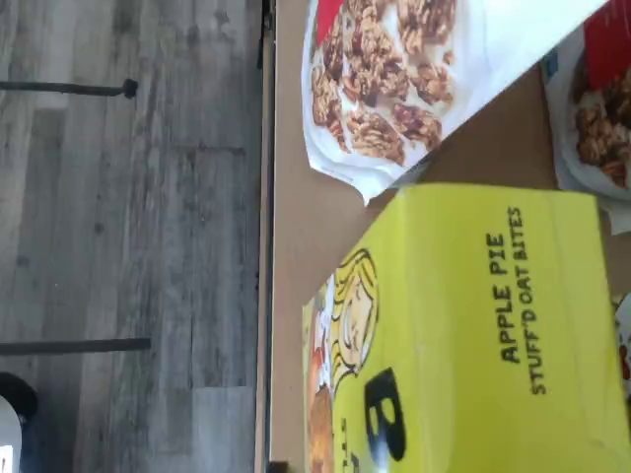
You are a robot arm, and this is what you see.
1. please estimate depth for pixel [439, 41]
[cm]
Its depth is about 18.9 centimeters.
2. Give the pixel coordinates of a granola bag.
[414, 79]
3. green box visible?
yes
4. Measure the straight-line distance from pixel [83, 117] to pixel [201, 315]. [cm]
I'd say 41.9 centimeters.
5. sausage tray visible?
no
